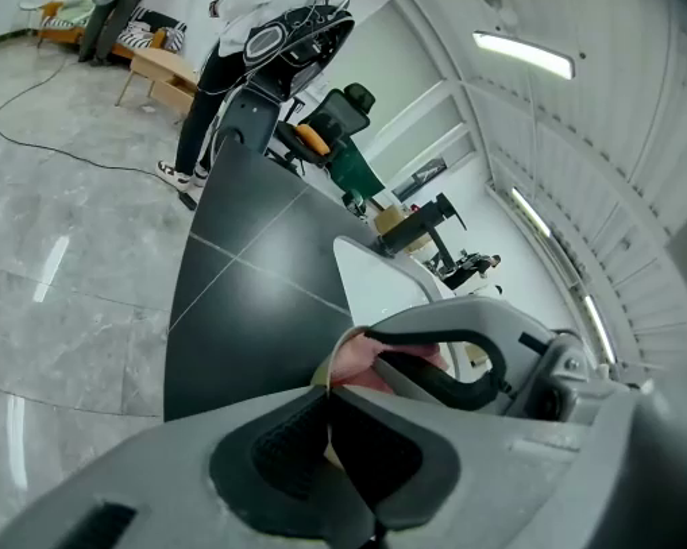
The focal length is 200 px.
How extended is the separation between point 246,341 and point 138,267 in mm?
941

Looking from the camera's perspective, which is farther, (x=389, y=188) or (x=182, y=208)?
(x=389, y=188)

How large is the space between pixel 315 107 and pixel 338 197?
125.4 centimetres

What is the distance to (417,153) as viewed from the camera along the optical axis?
3688 mm

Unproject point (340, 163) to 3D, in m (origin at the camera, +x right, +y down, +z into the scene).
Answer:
(-0.024, -1.675, 2.888)

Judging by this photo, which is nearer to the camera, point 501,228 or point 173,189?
point 173,189

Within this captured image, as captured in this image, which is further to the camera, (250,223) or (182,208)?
(182,208)

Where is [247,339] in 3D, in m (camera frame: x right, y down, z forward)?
(-0.069, 0.047, 0.133)

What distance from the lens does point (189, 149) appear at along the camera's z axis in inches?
34.64

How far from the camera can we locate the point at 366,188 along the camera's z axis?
127.72 inches

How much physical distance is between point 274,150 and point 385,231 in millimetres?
2048

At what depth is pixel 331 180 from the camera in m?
3.034

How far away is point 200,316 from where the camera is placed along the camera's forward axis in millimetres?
114

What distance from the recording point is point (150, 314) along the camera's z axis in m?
0.597

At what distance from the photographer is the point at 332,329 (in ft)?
0.679

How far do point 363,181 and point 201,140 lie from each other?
8.428ft

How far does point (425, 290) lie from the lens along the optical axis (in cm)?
62.9

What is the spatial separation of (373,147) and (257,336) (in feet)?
13.065

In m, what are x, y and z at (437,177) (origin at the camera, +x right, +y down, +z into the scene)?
(2.172, -2.229, 4.271)

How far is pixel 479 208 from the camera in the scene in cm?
463.7

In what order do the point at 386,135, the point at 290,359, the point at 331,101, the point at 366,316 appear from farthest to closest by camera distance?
the point at 386,135 → the point at 331,101 → the point at 366,316 → the point at 290,359

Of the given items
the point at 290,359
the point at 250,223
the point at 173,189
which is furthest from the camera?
the point at 173,189

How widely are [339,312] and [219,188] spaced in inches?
7.50
